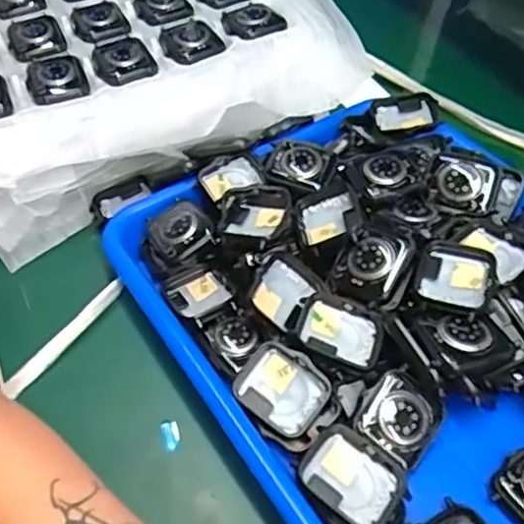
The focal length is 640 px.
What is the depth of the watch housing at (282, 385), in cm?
32.6
